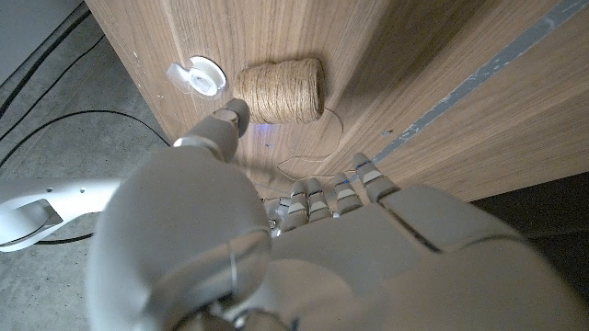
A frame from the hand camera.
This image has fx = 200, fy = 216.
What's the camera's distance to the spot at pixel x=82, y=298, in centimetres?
68
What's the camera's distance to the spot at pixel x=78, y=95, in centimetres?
88
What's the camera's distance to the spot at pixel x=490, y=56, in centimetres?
21
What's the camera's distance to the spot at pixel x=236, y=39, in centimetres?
25
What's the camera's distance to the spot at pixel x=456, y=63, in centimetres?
22
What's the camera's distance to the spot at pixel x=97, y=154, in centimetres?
84
